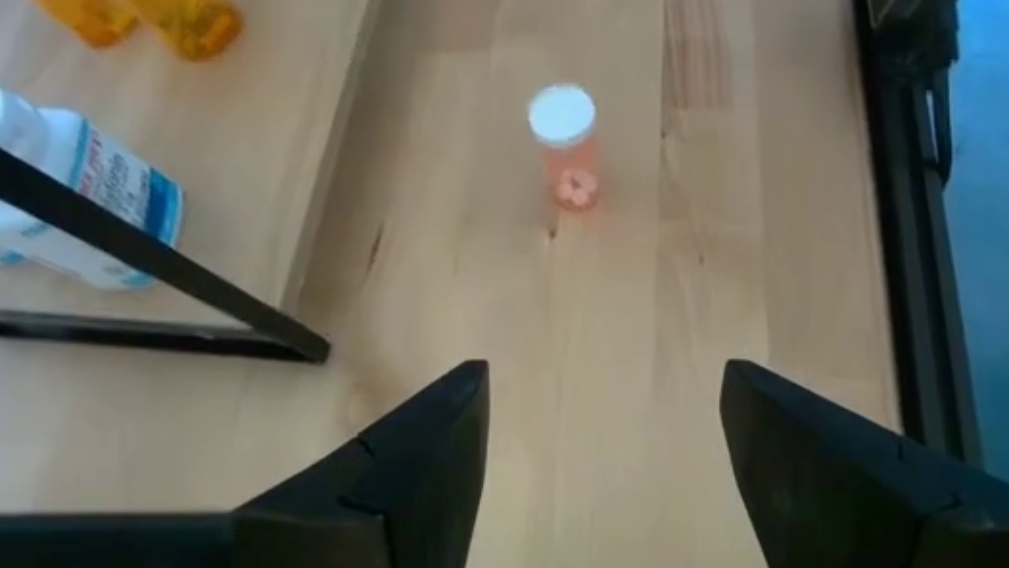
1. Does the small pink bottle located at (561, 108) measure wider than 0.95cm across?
yes
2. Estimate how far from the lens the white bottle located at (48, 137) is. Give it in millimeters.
Looking through the camera, the white bottle located at (48, 137) is about 213mm away.
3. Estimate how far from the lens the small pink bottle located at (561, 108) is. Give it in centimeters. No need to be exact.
Relative to the camera, the small pink bottle located at (561, 108) sits at a depth of 25cm.
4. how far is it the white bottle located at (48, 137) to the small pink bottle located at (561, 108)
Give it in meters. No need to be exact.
The vector from the white bottle located at (48, 137) to the small pink bottle located at (561, 108) has a length of 0.18m.
